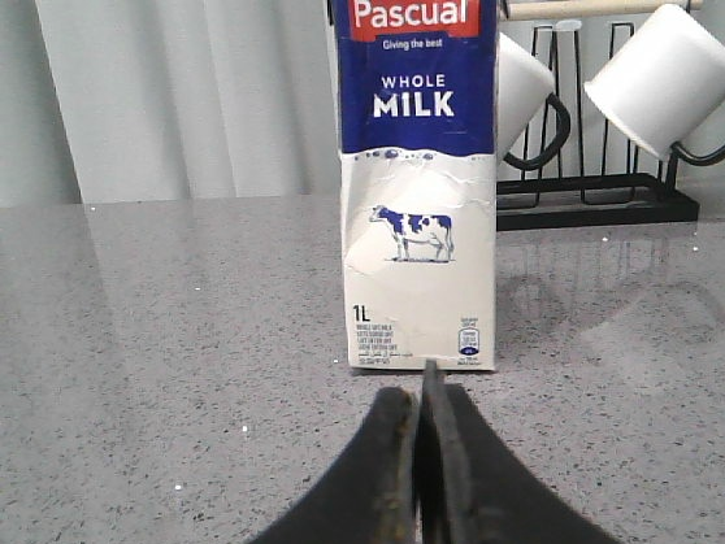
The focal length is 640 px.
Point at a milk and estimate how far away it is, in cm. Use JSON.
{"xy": [417, 59], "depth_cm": 26.9}
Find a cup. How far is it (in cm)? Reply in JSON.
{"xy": [671, 74], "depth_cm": 47.2}
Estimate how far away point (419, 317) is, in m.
0.309
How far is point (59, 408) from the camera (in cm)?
31.5
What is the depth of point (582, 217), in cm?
54.4
